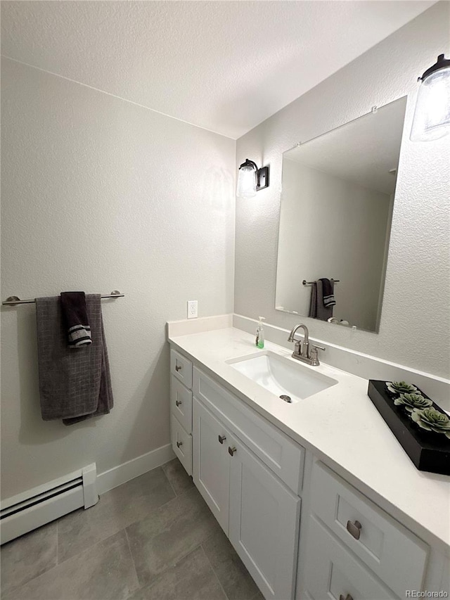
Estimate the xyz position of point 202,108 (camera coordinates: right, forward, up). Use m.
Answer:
(-0.13, 1.40, 1.08)

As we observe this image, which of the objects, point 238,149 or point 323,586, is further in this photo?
point 238,149

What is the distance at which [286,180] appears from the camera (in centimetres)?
141

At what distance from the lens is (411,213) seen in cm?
92

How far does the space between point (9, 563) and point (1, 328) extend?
1.08m

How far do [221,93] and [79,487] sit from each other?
2250 millimetres

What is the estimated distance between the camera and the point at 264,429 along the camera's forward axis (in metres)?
0.86

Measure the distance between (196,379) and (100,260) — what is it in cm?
83

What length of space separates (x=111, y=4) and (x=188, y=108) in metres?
0.58

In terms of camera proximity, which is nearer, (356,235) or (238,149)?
(356,235)

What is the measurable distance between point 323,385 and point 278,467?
437mm

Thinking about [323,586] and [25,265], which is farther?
[25,265]

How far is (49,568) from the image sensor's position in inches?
44.2

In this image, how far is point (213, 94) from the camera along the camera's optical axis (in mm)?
1278

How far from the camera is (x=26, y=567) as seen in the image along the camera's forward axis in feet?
3.70

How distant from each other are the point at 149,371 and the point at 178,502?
2.53 feet

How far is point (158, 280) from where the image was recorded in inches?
61.0

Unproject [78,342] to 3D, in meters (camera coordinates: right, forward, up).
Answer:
(-0.70, 1.18, -0.20)

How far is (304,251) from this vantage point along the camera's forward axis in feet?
4.43

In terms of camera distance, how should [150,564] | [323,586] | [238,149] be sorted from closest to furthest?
[323,586]
[150,564]
[238,149]

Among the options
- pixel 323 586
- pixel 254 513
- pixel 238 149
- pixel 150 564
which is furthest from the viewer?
pixel 238 149

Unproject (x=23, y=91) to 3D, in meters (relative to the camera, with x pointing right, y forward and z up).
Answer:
(-0.90, 1.10, 0.93)

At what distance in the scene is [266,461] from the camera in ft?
2.84
